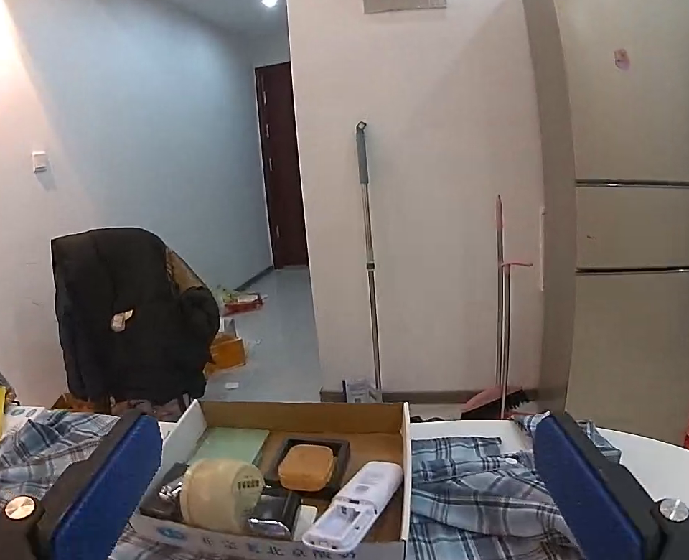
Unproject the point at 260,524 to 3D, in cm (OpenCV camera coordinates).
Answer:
(-6.1, 17.8, 28.2)

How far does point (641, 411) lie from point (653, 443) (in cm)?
106.3

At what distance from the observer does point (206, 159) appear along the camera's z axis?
3.324m

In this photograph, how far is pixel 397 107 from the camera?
62.03 inches

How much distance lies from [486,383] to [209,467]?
1617 millimetres

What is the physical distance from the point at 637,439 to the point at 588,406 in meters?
0.973

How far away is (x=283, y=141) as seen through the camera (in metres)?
4.282

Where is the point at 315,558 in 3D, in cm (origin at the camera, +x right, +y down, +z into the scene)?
(-2.2, 21.2, 28.7)

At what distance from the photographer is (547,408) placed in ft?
4.889

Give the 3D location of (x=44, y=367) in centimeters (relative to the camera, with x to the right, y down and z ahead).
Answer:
(-142.9, 41.5, 172.4)

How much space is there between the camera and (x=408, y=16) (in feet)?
4.816

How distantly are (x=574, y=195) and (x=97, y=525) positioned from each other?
49.82 inches

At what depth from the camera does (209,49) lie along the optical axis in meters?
3.277

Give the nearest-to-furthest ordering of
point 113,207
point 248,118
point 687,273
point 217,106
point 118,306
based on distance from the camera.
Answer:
point 687,273
point 118,306
point 113,207
point 217,106
point 248,118

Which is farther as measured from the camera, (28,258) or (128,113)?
(128,113)

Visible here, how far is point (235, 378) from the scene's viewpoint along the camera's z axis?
7.431ft

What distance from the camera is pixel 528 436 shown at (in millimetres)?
434

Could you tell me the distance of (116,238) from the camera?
1441 mm

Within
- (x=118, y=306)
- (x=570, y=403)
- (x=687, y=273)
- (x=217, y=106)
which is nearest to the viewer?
(x=687, y=273)

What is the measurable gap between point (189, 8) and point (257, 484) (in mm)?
3642

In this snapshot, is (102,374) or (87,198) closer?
(102,374)

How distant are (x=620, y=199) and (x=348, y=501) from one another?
112.2 centimetres
